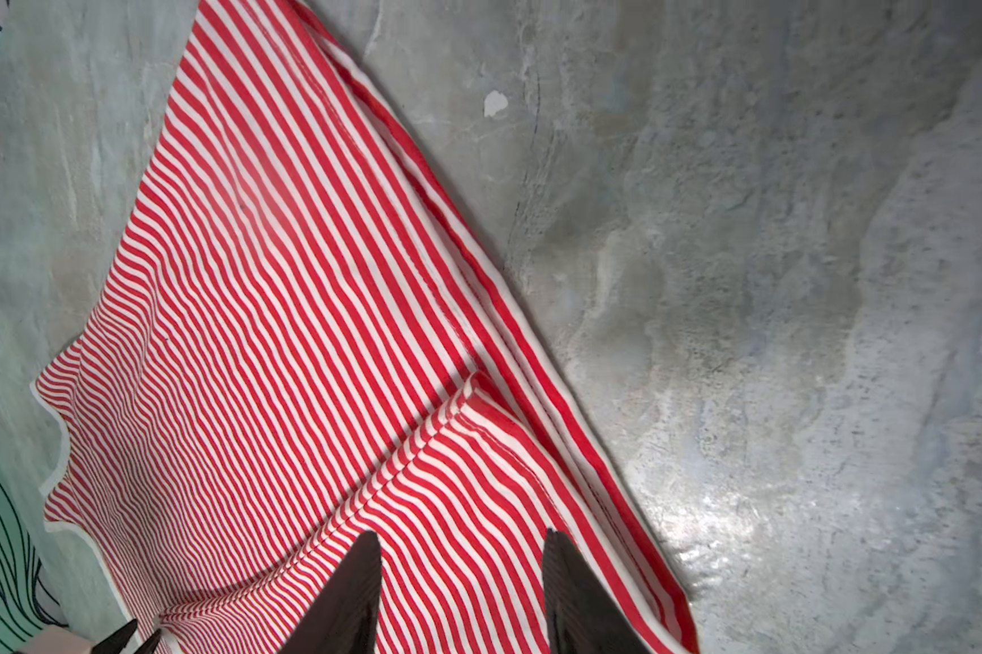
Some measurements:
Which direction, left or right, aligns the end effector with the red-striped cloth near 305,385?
Left.

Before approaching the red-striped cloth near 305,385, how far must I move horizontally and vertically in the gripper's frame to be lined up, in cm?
Left by 7.7 centimeters / down by 2.5 centimeters.

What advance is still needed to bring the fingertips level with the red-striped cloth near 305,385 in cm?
~10.6 centimeters.

